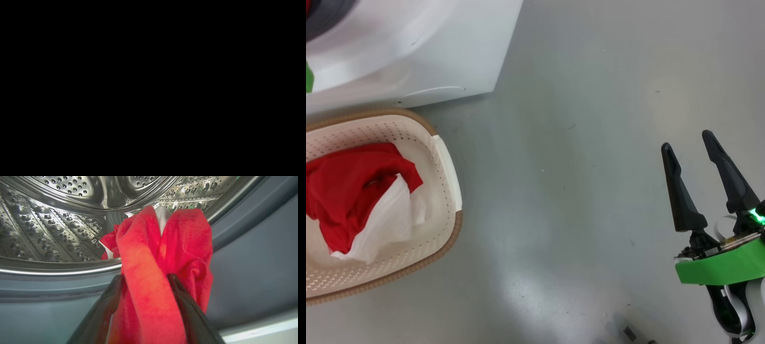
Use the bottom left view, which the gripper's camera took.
The camera sees the spot at pixel (34,191) at a depth of 28.0 cm.
The spot at pixel (29,203) lies at roughly 27.0 cm from the camera.
The Euclidean distance from the spot at pixel (26,202) to the spot at pixel (29,203) measures 1.1 cm.
By my estimate, the spot at pixel (26,202) is 26.9 cm from the camera.
